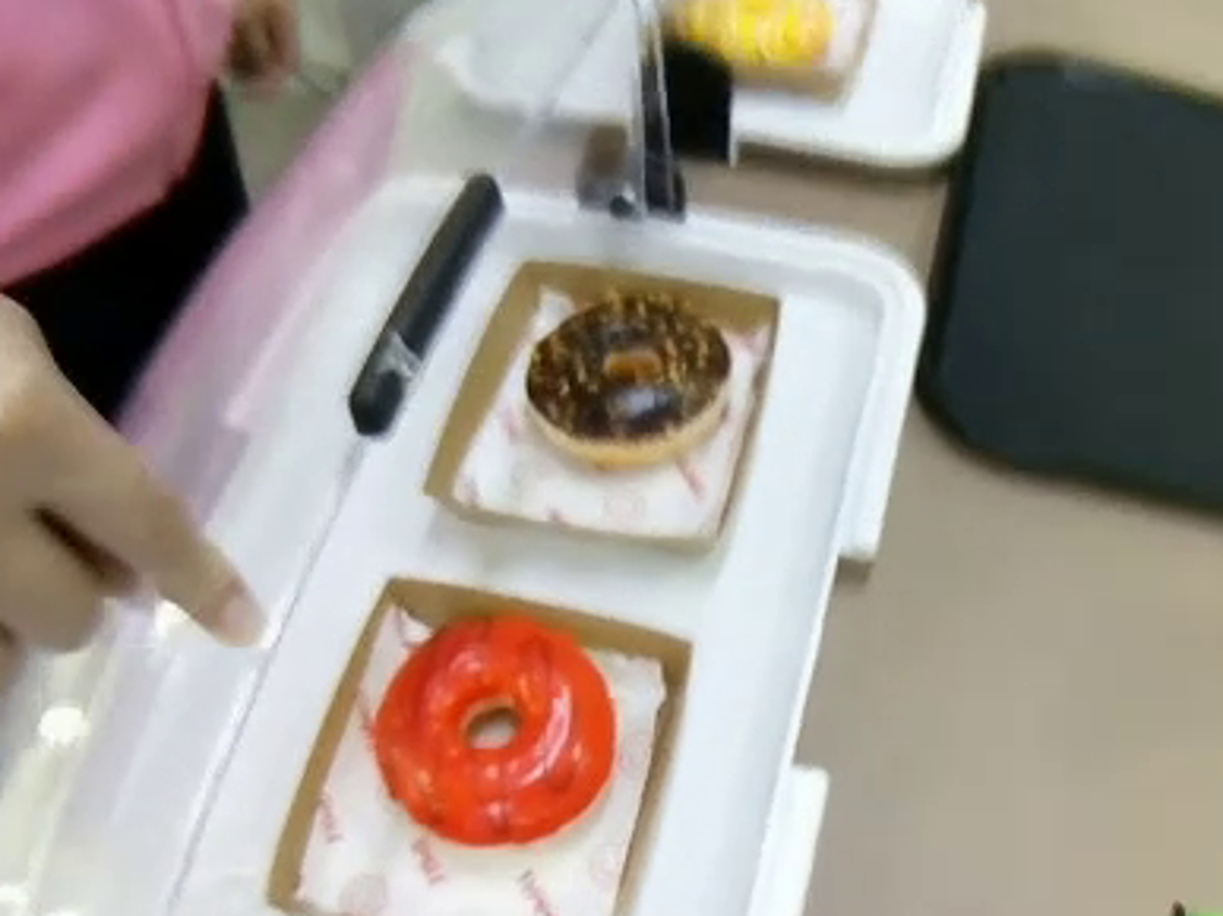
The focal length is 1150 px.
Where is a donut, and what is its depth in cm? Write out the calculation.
Location: (513, 677)
Endpoints: (371, 731), (614, 731)
Size in pixels = 614 - 371 = 243 px
Real size ~ 9.2 cm
Depth = focal length * real size / size in pixels = 1150 * 9.2 / 243 = 43.5 cm
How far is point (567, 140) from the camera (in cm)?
62.2
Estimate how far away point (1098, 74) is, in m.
0.67
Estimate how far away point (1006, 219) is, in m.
0.60
